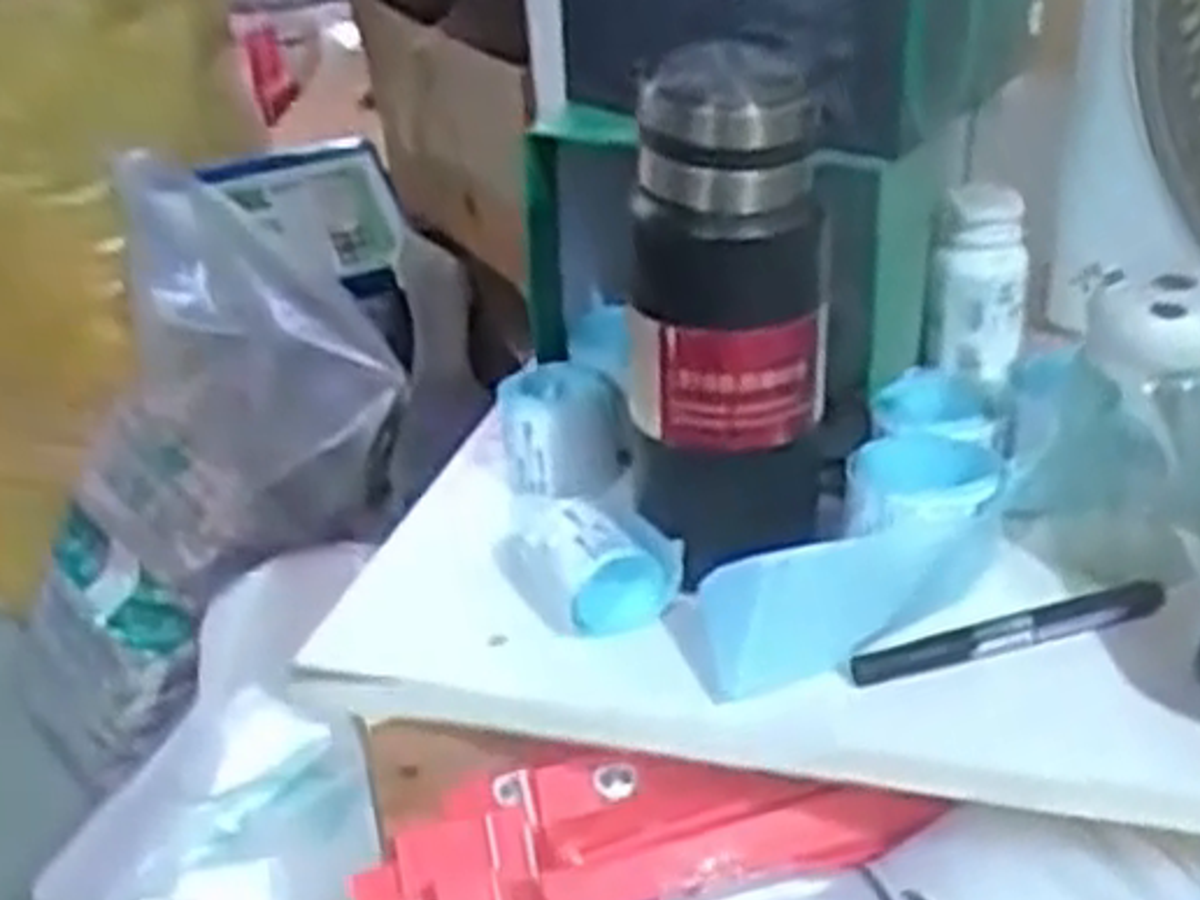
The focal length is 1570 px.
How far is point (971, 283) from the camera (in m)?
0.78
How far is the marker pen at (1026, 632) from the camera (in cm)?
65.2
